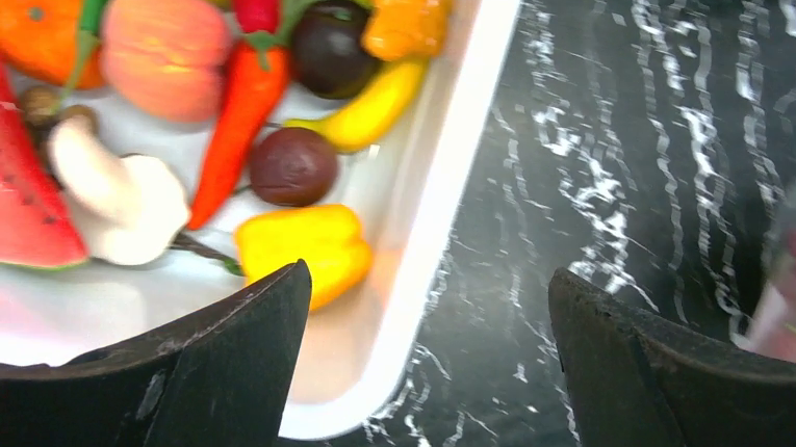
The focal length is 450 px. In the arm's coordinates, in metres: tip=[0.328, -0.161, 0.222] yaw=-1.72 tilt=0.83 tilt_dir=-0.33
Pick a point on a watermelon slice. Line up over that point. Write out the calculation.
Watermelon slice: pixel (41, 243)
Going straight down, the gripper lands at: (404, 251)
Error right in the image ~ -0.192 m
Error up in the image ~ 0.001 m
Image right, in the arm's axes = (cos(yaw), sin(yaw)) = (cos(-1.72), sin(-1.72)) = (-0.149, -0.989)
Image up, in the arm's axes = (-sin(yaw), cos(yaw)) = (0.989, -0.149)
Move = error right * image right + error up * image up = -0.192 * (-0.149, -0.989) + 0.001 * (0.989, -0.149) = (0.030, 0.190) m
Goal = tip + move = (0.328, -0.161) + (0.030, 0.190) = (0.358, 0.029) m
Length of the move = sqrt(0.030**2 + 0.190**2) = 0.192 m
Lined up to begin with (within 0.02 m)? 0.192 >= 0.02, so no
